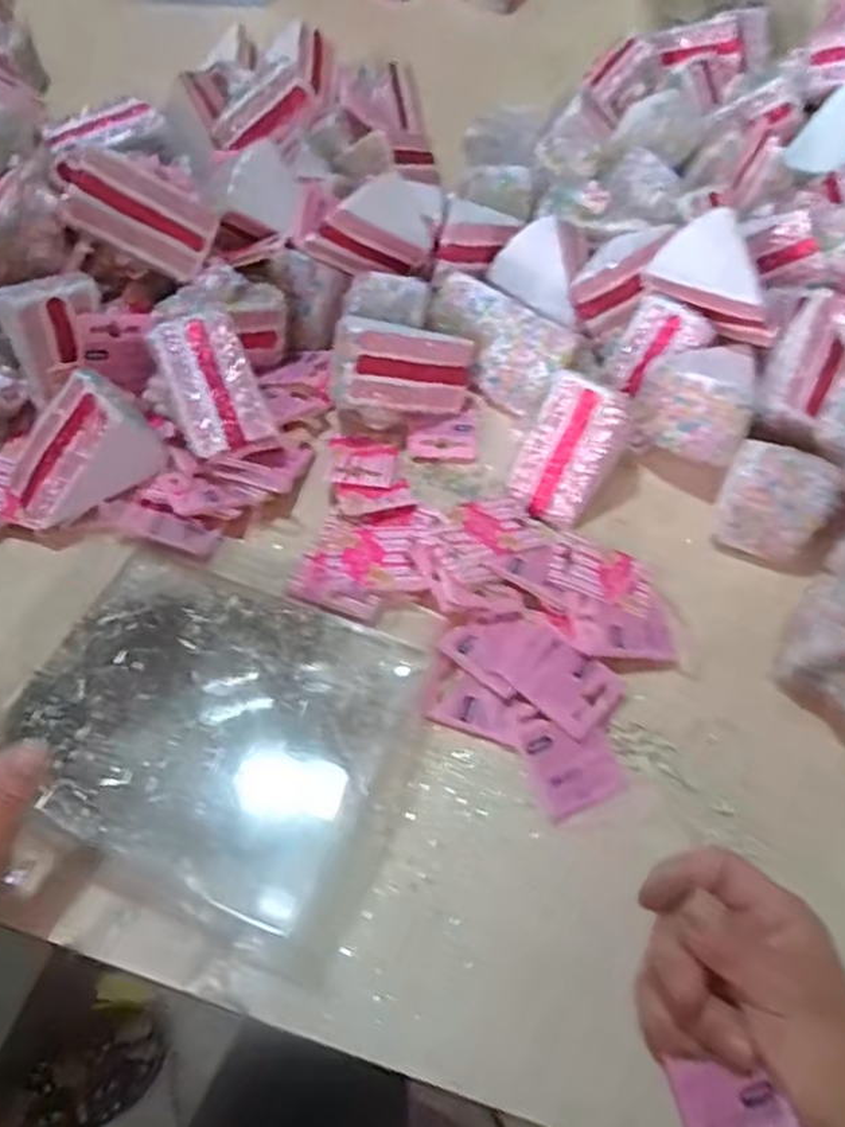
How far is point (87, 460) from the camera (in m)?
0.47
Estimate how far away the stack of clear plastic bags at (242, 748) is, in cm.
43.7
